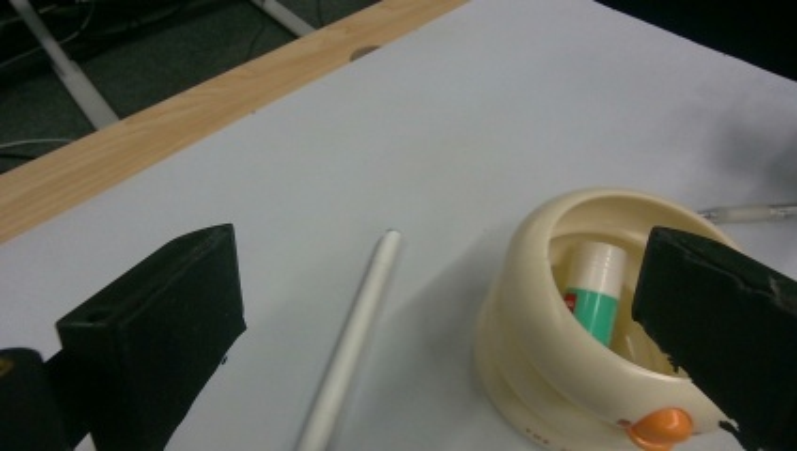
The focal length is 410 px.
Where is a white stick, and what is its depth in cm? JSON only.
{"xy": [320, 427], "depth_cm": 20.7}
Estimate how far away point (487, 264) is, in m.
0.27
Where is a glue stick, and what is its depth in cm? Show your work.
Position in the image: (598, 258)
Edge pixels: (566, 286), (617, 296)
Size in the image = √((617 − 566)² + (296 − 286)²) = 52 px
Actual size ≈ 2.4 cm
Depth = focal length × actual size / size in the image = 410 × 2.4 / 52 = 18.9 cm
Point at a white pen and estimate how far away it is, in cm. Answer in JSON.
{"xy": [743, 213], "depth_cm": 28.8}
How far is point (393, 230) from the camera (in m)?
0.27
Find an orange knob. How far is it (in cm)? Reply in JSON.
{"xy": [662, 429], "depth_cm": 12.9}
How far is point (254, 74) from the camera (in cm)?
41.2
